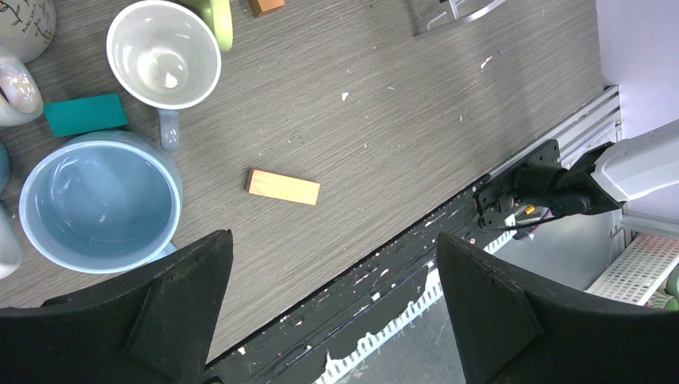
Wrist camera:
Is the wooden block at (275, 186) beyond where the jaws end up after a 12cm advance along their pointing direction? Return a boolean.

true

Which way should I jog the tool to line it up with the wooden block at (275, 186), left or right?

left

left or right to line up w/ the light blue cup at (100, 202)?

left

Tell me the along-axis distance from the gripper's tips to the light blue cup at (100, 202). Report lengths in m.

~0.100m

